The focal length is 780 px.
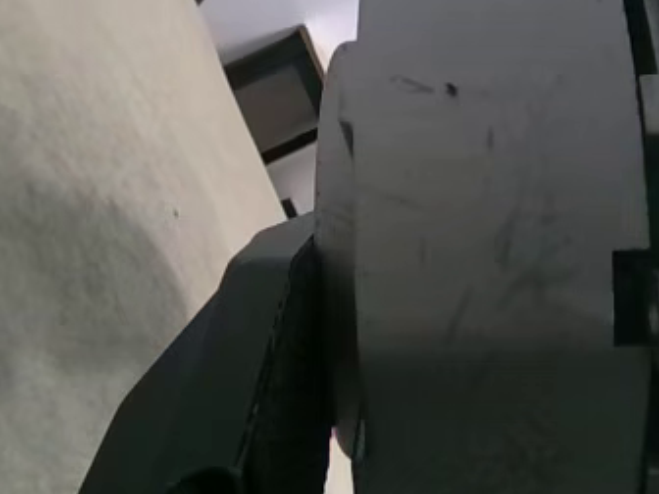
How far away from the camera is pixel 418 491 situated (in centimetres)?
8.2

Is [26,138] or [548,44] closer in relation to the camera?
[548,44]

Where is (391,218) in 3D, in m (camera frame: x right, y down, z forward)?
(0.006, -0.003, 0.076)

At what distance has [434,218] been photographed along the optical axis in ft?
0.25

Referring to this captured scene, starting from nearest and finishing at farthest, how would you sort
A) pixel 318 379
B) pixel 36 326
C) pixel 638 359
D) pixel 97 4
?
pixel 638 359 < pixel 318 379 < pixel 36 326 < pixel 97 4

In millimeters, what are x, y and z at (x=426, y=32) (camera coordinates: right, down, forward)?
(11, -24, 85)

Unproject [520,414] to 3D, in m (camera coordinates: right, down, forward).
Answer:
(0.019, 0.016, 0.074)

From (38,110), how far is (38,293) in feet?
0.29

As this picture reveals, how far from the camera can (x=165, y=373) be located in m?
0.07

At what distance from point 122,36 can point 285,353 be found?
42.1cm

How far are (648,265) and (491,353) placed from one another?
0.02 m

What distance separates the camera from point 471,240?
74 millimetres

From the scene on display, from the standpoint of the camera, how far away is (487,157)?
7.6 centimetres

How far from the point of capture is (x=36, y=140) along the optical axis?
29.0cm

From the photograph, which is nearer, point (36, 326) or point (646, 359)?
point (646, 359)

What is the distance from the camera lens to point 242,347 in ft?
0.25

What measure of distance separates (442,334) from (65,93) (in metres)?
0.30

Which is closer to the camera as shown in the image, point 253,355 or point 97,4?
point 253,355

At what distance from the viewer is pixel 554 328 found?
7.0 centimetres

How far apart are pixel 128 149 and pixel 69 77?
49mm

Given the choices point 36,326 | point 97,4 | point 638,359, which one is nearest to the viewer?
point 638,359

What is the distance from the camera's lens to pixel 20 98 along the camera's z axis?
292 millimetres
